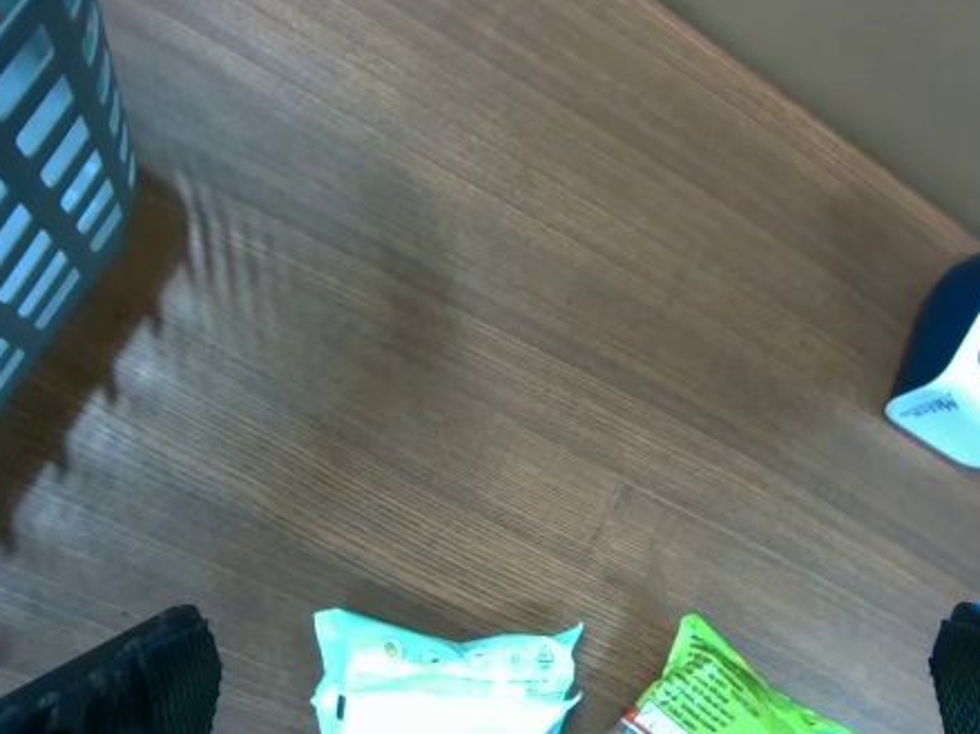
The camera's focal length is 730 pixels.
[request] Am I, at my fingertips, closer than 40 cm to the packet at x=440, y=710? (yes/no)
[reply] Yes.
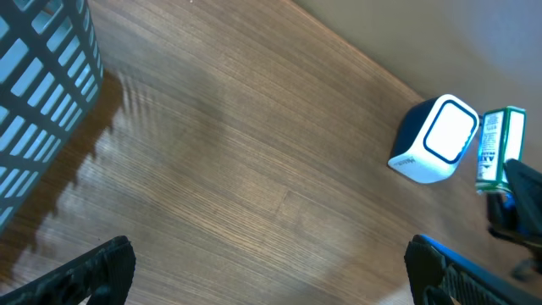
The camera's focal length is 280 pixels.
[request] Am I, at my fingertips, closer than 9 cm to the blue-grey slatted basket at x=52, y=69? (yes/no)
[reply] No.
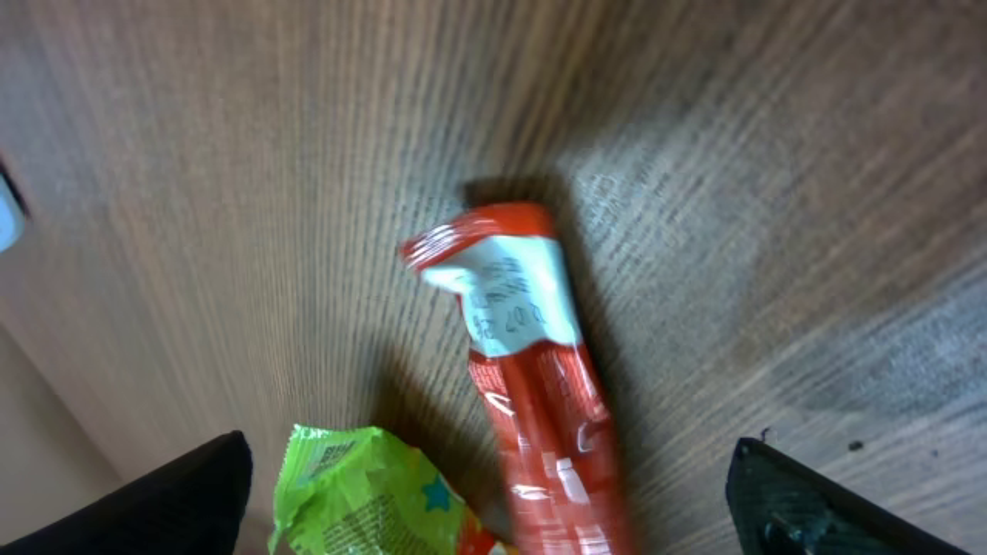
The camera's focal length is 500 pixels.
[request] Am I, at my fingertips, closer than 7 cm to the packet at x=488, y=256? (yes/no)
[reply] Yes.
